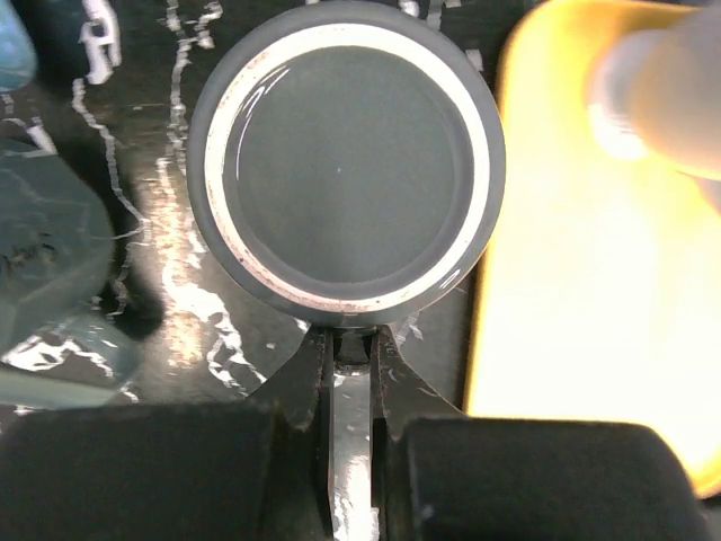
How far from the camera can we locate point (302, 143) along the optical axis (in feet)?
0.347

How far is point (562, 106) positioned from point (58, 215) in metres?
0.235

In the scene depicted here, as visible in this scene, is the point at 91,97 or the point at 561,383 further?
the point at 561,383

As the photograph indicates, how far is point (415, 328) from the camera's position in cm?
24.7

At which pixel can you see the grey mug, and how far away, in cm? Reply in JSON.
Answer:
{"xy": [344, 169], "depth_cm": 10.8}

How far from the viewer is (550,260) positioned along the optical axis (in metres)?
0.250

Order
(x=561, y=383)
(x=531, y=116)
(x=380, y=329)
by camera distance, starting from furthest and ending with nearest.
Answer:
(x=561, y=383) → (x=531, y=116) → (x=380, y=329)

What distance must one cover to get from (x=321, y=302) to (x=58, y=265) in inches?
3.98

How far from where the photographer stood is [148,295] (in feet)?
0.692

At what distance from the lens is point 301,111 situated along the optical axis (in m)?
0.104

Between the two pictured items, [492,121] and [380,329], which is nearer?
[492,121]

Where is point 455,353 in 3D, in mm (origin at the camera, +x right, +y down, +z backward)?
(55, 46, -256)

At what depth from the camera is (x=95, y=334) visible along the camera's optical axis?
18.8 centimetres

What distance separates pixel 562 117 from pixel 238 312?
196 mm

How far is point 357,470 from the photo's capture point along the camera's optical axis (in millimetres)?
264

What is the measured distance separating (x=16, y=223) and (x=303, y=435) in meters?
0.124

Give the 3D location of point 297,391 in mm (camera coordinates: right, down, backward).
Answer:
(-12, 23, -85)

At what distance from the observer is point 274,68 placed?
101 mm
